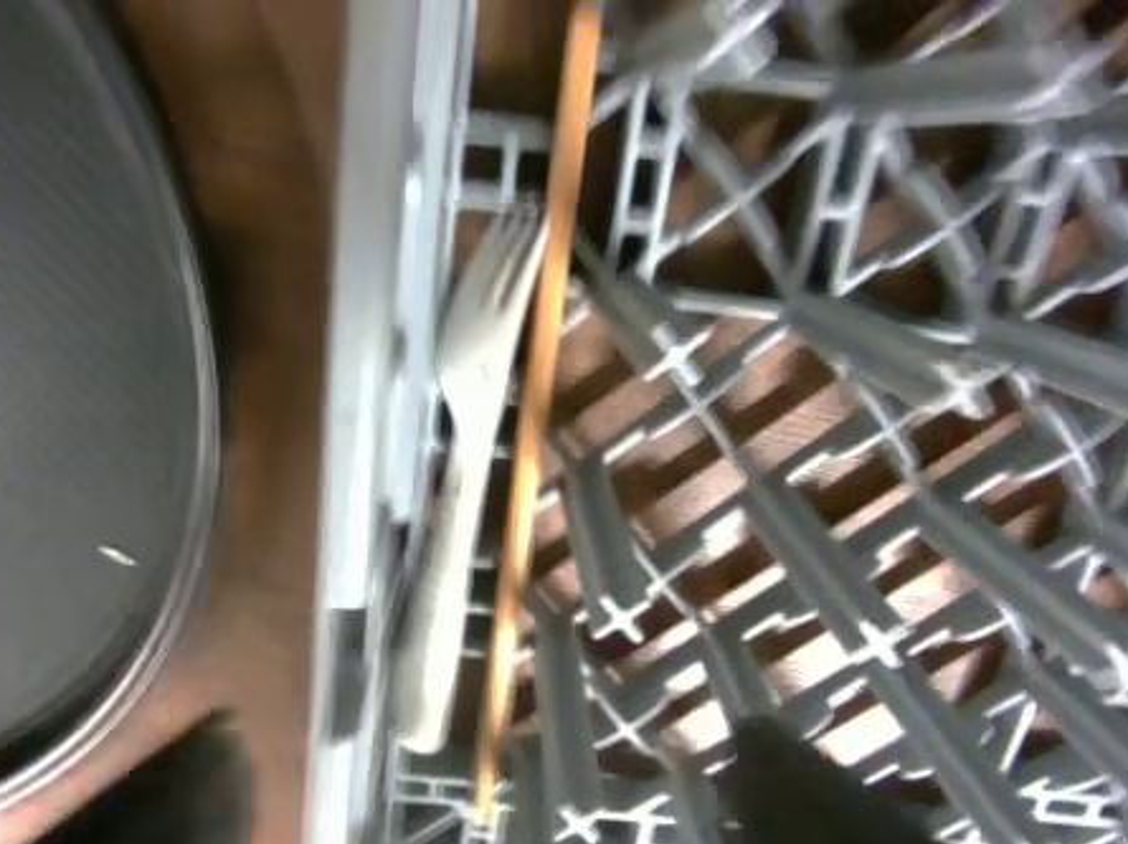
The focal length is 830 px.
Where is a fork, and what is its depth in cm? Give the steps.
Position in the image: (472, 432)
Endpoints: (403, 745), (507, 207)
Span in the image = √((507 − 403)² + (745 − 207)²) = 548 px
True span ≈ 16.0 cm
Distance from the camera = focal length × true span / span in the image = 830 × 16.0 / 548 = 24.2 cm
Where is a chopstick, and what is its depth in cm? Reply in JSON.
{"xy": [533, 381], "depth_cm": 21.9}
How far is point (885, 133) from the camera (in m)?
0.203
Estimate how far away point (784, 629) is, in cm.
27.2
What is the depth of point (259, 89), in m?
0.213
